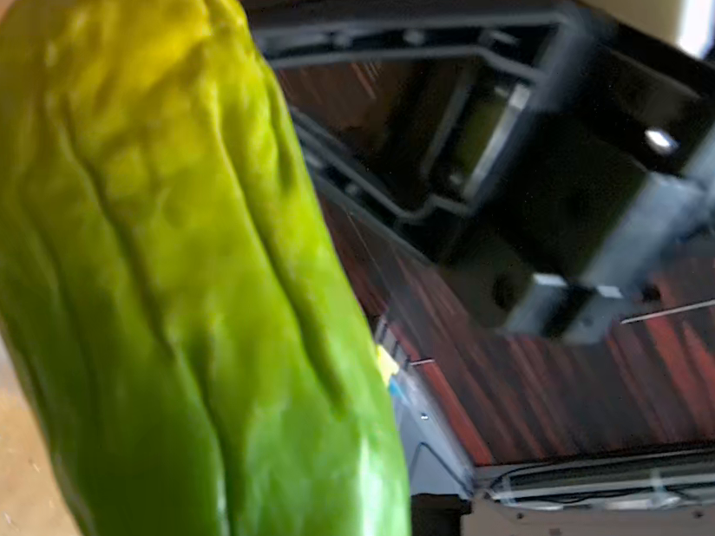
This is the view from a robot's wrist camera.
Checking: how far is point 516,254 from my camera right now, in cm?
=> 14 centimeters
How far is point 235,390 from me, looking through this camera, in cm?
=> 7 centimeters
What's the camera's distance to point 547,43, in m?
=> 0.13 meters
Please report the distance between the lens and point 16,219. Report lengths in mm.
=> 65 millimeters
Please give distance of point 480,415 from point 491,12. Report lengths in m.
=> 0.77 meters
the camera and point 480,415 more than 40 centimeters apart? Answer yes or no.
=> yes
